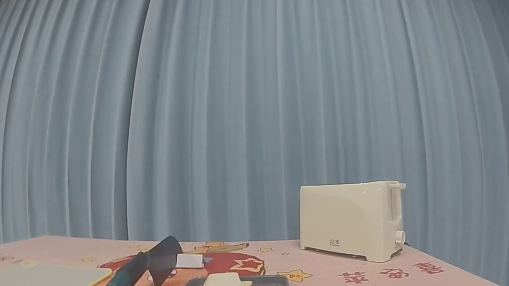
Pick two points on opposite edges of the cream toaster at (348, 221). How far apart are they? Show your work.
Real size ~ 23.4 cm
Opposite edges: (300, 221), (402, 221)
Size in the image = 402 - 300 = 102 px
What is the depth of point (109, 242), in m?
0.652
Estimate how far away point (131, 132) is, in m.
1.150
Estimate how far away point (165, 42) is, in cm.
121.6
